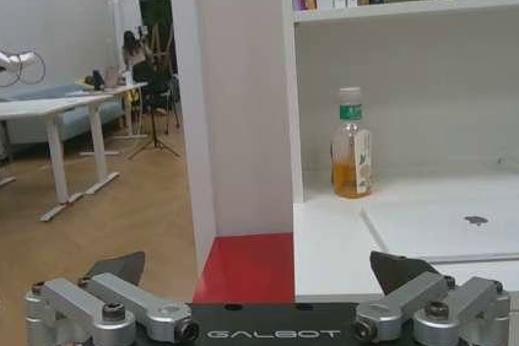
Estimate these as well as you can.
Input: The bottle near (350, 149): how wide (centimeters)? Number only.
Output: 7.1
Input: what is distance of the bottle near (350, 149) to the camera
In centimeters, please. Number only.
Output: 87.8
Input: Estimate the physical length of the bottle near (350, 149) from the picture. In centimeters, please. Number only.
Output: 20.3
